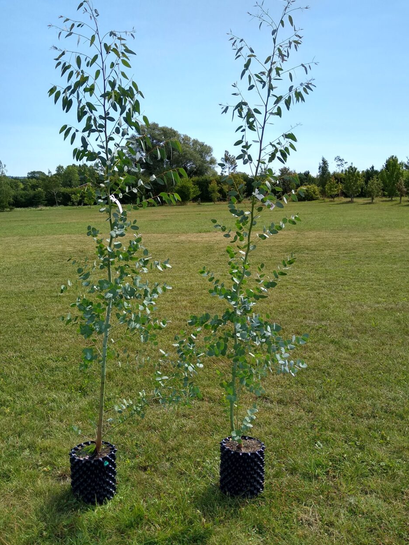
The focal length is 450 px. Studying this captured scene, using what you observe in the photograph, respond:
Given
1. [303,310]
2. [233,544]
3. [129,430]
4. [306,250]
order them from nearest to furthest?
[233,544], [129,430], [303,310], [306,250]

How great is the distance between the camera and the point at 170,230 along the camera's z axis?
22169 mm

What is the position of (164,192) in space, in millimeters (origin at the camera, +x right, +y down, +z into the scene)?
(-232, -458, 2579)

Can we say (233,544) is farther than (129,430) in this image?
No

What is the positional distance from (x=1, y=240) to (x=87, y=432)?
58.6 ft

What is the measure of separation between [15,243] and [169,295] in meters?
11.8

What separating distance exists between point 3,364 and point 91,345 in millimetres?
1079

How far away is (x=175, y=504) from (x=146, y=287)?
1367 mm

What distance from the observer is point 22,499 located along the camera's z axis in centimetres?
288

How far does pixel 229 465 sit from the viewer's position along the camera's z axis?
289cm

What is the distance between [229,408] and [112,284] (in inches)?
81.0

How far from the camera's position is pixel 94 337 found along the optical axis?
589 centimetres

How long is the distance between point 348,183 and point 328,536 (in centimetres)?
4830

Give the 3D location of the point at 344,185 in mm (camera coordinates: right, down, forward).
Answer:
(14766, -9197, 47932)

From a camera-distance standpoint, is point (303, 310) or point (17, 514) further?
point (303, 310)

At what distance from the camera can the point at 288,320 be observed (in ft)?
22.5

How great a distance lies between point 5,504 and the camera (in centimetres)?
283

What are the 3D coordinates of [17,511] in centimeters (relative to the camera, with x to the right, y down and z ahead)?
(-114, 145, 275)

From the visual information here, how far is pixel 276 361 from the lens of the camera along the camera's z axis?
3024mm

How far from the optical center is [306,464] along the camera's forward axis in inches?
129

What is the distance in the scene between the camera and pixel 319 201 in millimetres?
52225

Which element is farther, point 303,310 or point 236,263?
point 303,310

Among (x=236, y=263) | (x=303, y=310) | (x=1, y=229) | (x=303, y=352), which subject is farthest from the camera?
(x=1, y=229)
